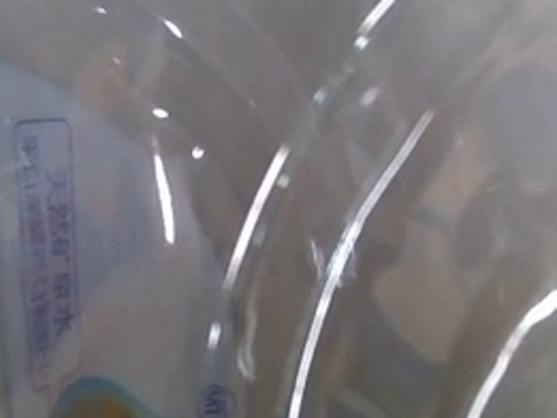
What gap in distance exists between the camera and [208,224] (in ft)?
0.284

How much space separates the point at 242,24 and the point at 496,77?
0.085 ft

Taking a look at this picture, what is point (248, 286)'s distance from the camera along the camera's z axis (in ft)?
0.285

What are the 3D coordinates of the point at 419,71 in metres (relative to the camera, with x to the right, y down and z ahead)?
(0.014, -0.014, 0.084)

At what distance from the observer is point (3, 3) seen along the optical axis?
0.085m

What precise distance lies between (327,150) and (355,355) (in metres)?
0.022

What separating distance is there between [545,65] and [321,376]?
3.9 cm

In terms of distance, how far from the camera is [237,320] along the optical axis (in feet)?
0.286

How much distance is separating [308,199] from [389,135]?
0.41 inches

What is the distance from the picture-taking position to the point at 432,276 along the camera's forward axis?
0.086m

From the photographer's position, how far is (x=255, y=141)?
0.280ft

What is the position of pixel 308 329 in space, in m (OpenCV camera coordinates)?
(0.003, 0.012, 0.087)

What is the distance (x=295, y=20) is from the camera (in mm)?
84

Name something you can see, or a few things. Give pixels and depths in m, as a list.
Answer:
- small white label (73,397): 0.089 m

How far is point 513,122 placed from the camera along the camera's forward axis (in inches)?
3.32
